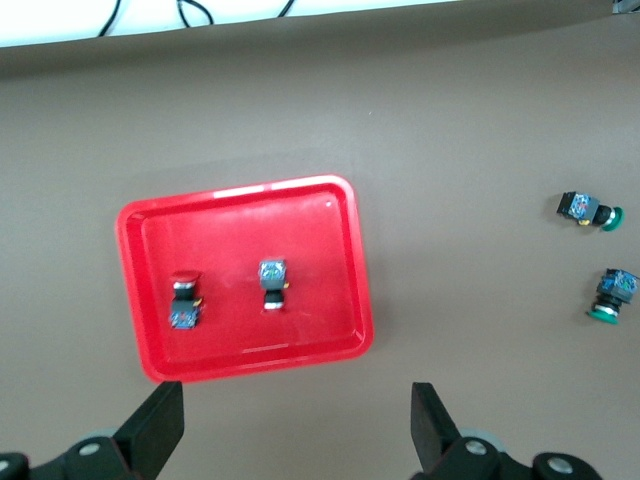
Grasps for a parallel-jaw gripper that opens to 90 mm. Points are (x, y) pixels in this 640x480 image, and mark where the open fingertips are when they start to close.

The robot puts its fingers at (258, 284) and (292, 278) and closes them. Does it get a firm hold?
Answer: Yes

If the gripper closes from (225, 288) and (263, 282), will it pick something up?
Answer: No

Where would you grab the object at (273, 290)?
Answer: [[256, 284], [294, 278]]

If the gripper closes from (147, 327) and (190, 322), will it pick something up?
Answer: No

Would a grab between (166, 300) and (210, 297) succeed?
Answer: Yes

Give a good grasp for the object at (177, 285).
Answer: [[168, 297], [209, 298]]

